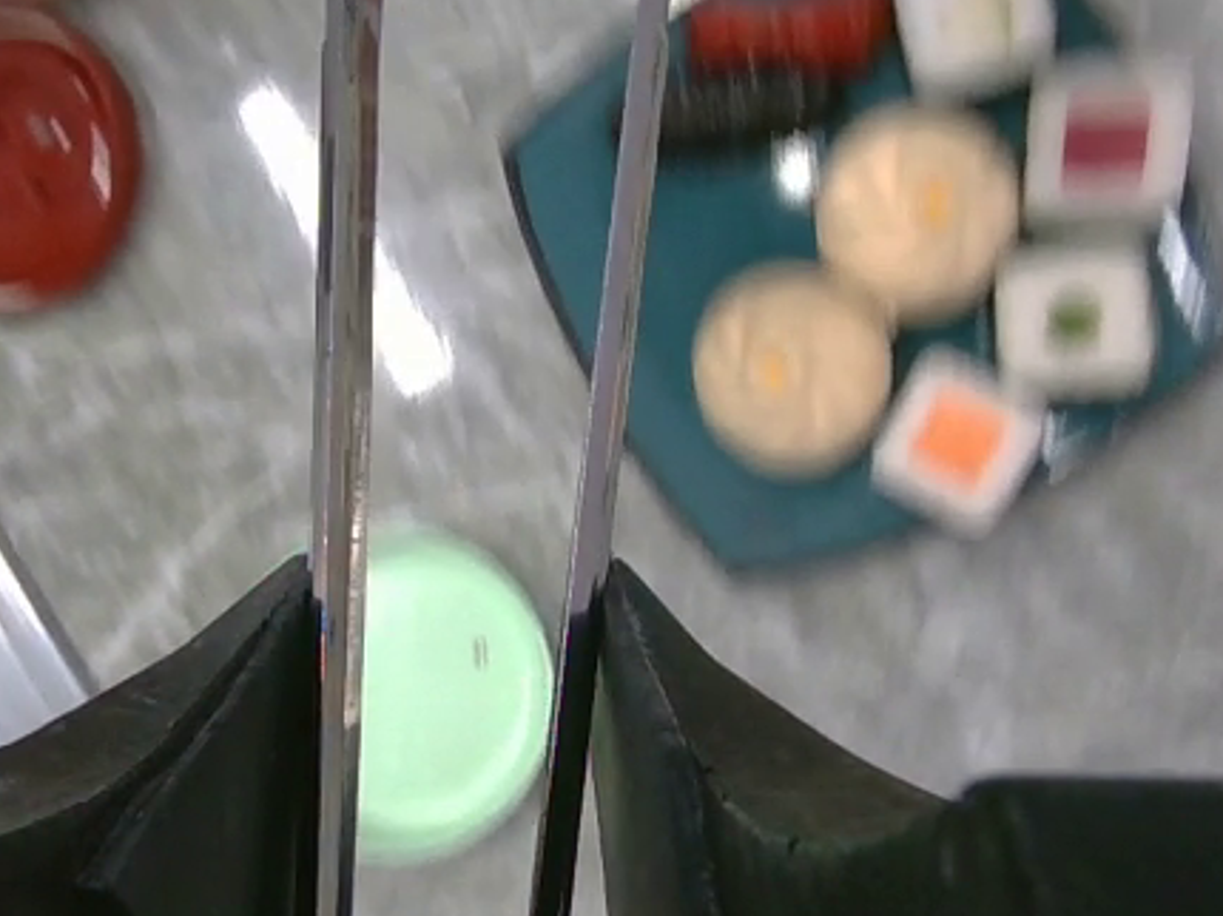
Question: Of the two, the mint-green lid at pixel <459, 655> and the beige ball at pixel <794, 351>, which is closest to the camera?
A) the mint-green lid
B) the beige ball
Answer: B) the beige ball

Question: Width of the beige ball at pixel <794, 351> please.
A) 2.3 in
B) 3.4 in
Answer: A) 2.3 in

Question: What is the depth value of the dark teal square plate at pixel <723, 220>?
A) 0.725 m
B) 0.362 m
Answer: B) 0.362 m

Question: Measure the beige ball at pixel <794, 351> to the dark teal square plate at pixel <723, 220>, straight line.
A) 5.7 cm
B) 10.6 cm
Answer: A) 5.7 cm

